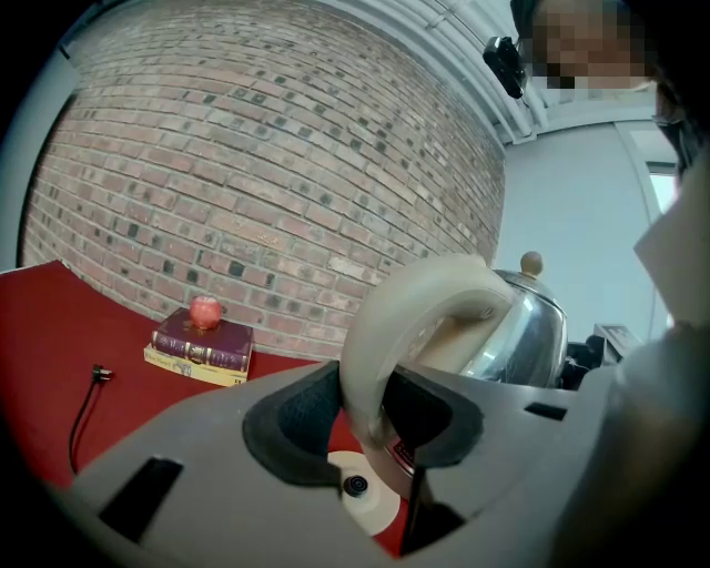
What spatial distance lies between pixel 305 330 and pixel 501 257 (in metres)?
1.28

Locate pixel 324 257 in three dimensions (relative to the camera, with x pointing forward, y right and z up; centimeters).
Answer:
(50.4, -10.1, 7.2)

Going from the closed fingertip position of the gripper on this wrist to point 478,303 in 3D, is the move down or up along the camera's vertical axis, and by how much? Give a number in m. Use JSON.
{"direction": "up", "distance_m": 0.042}

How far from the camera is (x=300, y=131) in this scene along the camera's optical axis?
1.309 feet

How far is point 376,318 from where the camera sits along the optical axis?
7.3 cm

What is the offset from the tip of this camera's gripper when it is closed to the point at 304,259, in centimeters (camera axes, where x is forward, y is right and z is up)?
(37.0, -16.5, 11.9)

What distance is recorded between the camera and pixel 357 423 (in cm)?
8.1

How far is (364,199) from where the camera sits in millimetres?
526

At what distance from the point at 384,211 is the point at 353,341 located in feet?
1.86

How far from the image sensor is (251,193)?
385 millimetres

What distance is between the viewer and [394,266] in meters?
0.62

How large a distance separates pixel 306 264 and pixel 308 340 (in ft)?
0.81

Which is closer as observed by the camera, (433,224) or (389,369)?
(389,369)

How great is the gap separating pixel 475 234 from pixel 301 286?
952mm

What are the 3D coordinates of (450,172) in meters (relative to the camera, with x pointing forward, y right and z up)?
(0.682, 0.464, 0.542)

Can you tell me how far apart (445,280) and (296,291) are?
469mm

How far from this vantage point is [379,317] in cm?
7.3

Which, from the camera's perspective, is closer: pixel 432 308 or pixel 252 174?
pixel 432 308

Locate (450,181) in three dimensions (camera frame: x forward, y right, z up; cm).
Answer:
(68.9, 45.9, 49.2)

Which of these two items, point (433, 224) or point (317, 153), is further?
point (433, 224)

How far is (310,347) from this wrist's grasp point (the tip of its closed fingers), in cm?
48.1

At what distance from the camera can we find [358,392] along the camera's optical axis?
77 millimetres

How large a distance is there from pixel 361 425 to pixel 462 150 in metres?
1.19

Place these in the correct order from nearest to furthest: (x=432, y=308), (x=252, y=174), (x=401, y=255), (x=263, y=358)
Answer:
(x=432, y=308) < (x=252, y=174) < (x=263, y=358) < (x=401, y=255)

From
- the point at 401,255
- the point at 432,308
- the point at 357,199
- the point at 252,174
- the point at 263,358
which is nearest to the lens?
the point at 432,308

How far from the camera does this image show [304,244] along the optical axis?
47.3 cm

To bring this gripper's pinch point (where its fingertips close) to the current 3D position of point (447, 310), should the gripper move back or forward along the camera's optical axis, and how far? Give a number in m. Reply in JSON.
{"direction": "back", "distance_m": 0.033}
